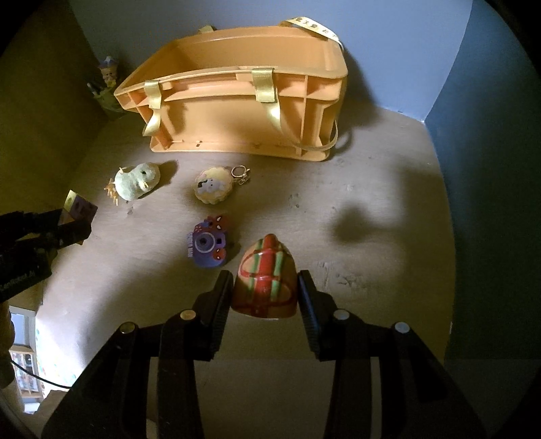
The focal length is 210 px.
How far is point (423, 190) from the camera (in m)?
0.252
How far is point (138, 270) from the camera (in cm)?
23.8
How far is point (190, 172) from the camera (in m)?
0.290
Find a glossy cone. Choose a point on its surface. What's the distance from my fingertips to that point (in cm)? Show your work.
Where the fingertips would meet: pixel (266, 277), depth ≈ 12.9 cm
Glossy cone: pixel (265, 280), depth ≈ 9.9 cm
Ahead = object depth - fingertip depth = 9.9 - 12.9 = -3.0 cm
Right of the fingertips ≈ -0.1 cm
Down from the fingertips ≈ -0.7 cm
Straight-line distance = sqrt(ahead^2 + right^2 + down^2) = sqrt((-3.0)^2 + (-0.1)^2 + (-0.7)^2) = 3.1 cm
